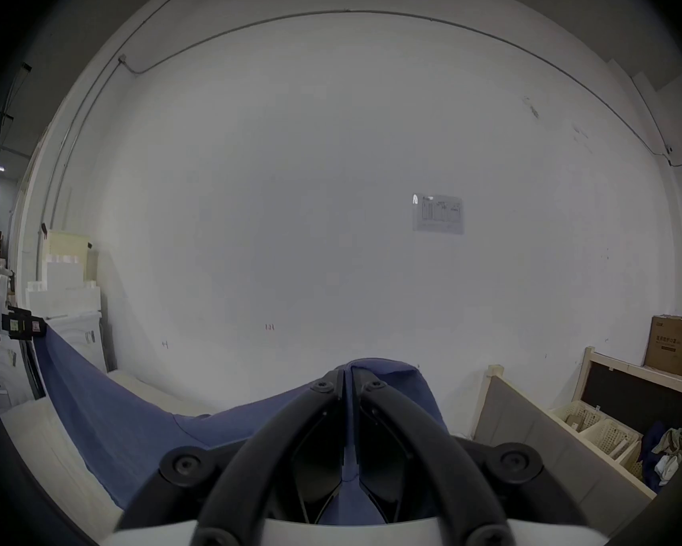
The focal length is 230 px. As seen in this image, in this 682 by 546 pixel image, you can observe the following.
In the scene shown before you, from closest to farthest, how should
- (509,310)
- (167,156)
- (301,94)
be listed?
(509,310)
(301,94)
(167,156)

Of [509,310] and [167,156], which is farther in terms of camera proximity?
[167,156]

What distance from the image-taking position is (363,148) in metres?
0.878

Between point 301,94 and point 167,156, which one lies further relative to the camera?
point 167,156

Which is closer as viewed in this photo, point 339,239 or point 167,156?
point 339,239

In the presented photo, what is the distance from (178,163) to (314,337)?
1186mm

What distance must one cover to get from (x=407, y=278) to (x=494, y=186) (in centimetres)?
60.4

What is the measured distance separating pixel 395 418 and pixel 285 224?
90.4 cm

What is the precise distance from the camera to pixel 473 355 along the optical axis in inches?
32.21

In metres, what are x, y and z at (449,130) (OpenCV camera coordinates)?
(0.503, -0.674, 0.846)

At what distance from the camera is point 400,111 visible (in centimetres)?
86.7

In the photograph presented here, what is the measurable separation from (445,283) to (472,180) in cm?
47.8

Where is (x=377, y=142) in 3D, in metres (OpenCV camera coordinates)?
(0.152, -0.568, 0.873)

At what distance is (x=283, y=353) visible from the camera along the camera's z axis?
2.899 feet

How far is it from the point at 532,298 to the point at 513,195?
0.493 m

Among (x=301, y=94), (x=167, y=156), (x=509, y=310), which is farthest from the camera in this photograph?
(x=167, y=156)

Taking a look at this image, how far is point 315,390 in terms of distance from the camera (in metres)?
0.084

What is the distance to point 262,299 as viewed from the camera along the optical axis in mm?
898

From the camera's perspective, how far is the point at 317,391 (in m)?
0.083

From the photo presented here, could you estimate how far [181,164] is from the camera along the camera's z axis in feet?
3.146

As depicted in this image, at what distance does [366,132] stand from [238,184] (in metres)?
0.620

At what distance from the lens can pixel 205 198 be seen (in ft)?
3.070

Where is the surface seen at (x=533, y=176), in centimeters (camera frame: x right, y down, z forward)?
(96.9, -49.3, 80.3)
